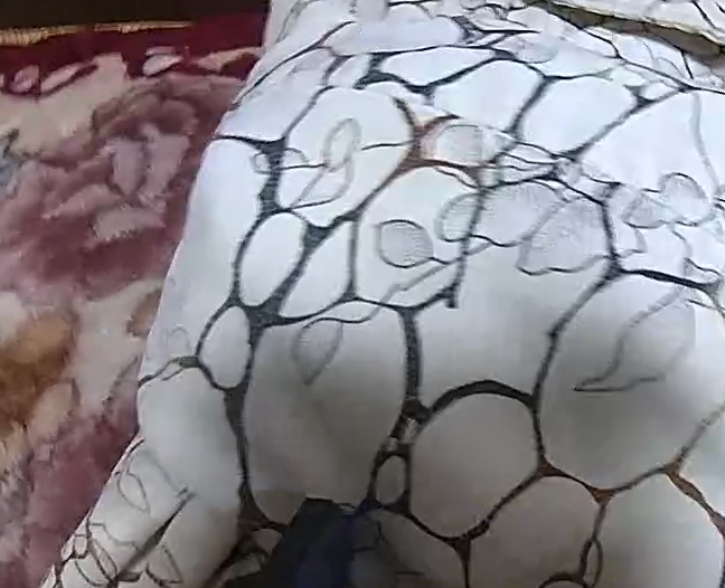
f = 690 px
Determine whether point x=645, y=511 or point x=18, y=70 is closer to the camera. point x=645, y=511
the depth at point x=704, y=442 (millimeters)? approx. 90 mm
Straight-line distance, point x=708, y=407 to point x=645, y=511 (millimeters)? approx. 18 mm
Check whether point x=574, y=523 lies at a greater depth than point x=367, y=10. no
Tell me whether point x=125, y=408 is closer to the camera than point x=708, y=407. no
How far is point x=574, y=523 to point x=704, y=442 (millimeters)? approx. 23 mm
